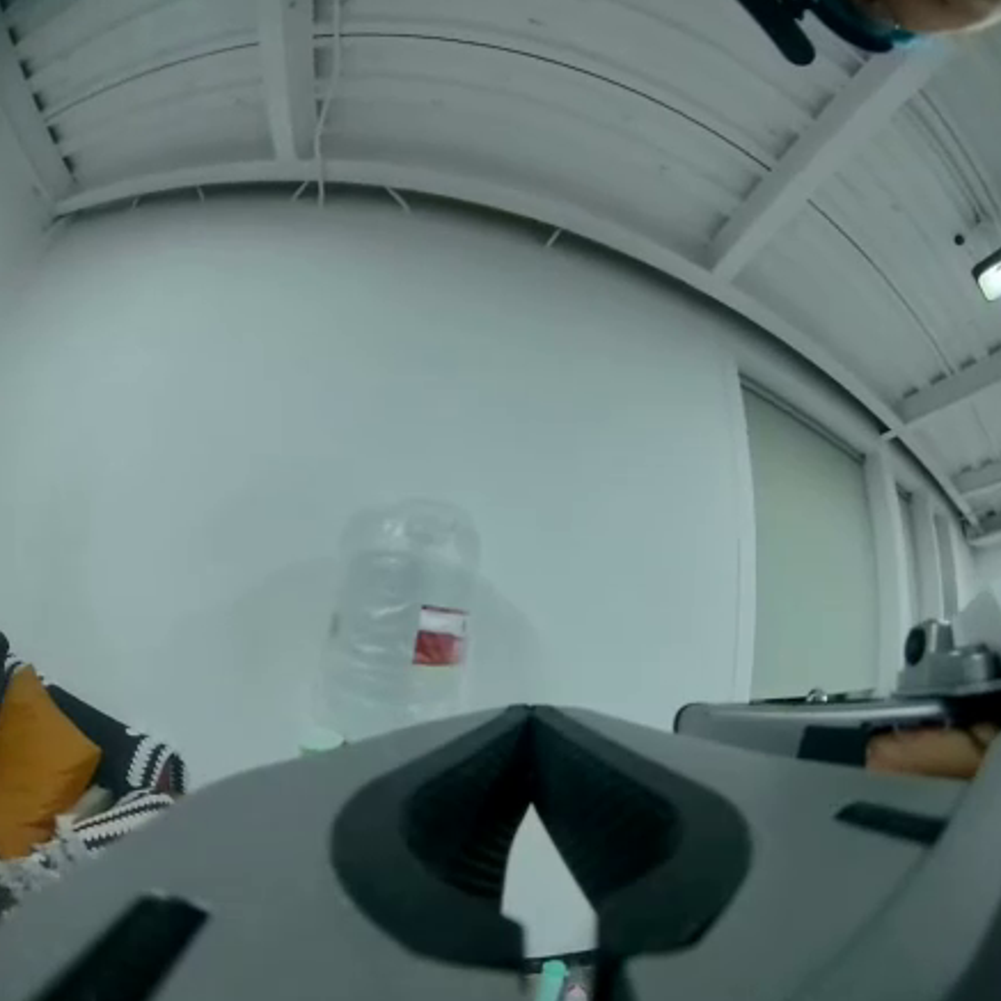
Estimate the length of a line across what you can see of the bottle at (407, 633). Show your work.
Real size ≈ 23.7 cm
Opposite edges: (332, 618), (467, 645)
Size in pixels = sqrt((467 - 332)^2 + (645 - 618)^2) = 138 px
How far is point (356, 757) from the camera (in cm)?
6.9
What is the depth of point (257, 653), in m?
0.671
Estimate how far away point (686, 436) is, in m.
1.194
